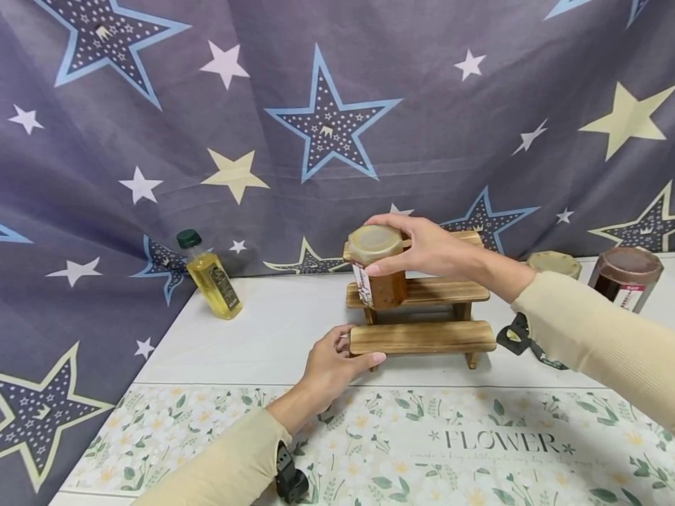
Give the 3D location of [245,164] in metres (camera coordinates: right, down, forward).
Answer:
(-0.154, -0.165, 0.574)

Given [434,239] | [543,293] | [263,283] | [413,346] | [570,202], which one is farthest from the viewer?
[263,283]

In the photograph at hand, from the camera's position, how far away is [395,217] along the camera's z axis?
16.10 inches

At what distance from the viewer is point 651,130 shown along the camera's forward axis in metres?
0.44

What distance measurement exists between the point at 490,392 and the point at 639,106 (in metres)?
0.47

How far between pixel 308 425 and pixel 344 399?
5.8 centimetres

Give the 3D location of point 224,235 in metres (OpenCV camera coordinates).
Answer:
(-0.218, -0.038, 0.663)

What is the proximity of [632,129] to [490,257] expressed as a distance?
35.1cm

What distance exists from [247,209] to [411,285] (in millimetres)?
337

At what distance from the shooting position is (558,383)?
43.3 centimetres

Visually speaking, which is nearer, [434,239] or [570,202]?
[434,239]

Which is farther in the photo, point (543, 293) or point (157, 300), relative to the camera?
point (157, 300)

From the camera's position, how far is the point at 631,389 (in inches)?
9.78

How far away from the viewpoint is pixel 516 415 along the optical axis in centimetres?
41.0

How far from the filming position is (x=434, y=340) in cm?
46.3

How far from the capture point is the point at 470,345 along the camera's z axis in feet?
1.46

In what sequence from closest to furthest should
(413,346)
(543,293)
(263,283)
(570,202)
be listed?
(543,293) < (413,346) < (570,202) < (263,283)

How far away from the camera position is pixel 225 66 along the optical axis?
0.48 metres

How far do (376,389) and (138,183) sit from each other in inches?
19.85

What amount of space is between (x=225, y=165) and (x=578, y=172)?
1.854 feet

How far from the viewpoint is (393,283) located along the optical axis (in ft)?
1.41

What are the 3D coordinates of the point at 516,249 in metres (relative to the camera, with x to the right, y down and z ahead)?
(0.335, -0.007, 0.623)

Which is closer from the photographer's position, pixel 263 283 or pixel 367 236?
pixel 367 236
